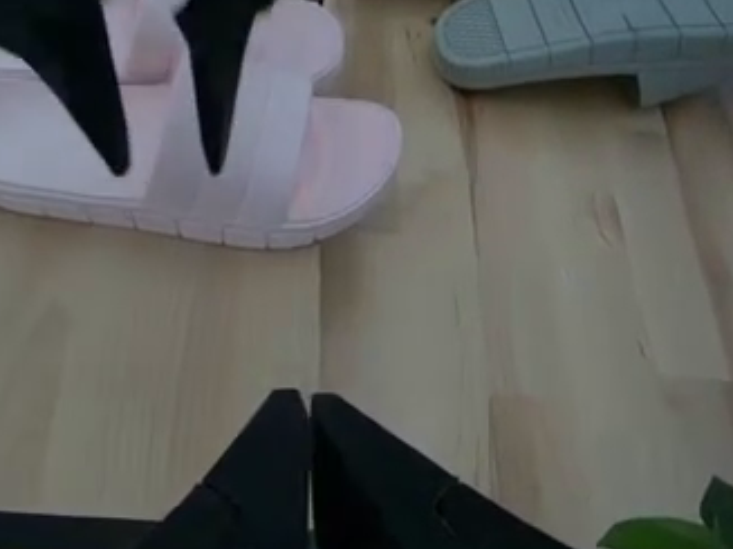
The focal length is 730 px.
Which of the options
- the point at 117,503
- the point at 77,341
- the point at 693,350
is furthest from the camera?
the point at 693,350

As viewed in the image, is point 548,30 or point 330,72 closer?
point 330,72

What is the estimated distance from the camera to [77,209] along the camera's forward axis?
38.0 centimetres

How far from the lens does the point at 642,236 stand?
0.485 meters

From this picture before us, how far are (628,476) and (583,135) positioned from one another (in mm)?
243

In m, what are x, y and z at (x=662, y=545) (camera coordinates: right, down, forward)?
(0.089, 0.083, 0.236)

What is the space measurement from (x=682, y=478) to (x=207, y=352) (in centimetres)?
25.0

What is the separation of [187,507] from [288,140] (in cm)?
32.2

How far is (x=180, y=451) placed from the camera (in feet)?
1.049

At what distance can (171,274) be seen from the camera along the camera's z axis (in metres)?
0.375

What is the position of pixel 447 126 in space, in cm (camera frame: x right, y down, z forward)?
(5.3, -10.1, 52.1)

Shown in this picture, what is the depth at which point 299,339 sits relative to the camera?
363 mm

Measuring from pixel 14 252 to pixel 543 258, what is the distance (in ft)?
1.022

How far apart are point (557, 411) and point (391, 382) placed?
3.49 inches

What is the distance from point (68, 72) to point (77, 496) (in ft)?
0.589

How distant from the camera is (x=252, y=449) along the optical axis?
3.23 inches

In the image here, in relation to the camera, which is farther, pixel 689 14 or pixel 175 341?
pixel 689 14

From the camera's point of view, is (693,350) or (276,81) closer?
(276,81)

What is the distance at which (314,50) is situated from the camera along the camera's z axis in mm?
446

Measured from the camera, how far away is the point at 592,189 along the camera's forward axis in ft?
1.651

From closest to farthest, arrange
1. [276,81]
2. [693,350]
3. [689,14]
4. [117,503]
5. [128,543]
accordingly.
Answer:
[128,543] < [117,503] < [276,81] < [693,350] < [689,14]

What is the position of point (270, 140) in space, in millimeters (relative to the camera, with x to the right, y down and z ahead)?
(-50, -69, 372)

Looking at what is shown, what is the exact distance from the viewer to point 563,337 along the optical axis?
1.425 feet
